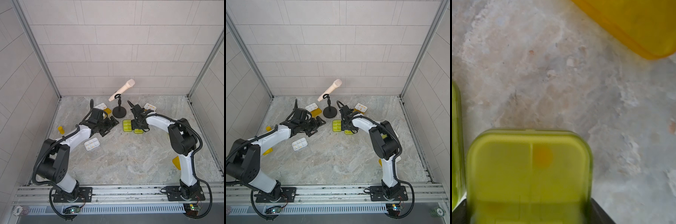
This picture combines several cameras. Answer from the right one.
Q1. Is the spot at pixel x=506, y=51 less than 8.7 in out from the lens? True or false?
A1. true

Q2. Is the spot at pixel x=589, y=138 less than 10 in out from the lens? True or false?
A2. true

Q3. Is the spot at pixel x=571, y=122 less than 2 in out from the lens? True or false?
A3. false

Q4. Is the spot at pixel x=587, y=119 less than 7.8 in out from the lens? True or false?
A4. true

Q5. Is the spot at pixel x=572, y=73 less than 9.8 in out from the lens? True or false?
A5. true

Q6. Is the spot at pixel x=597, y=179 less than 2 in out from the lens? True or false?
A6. false

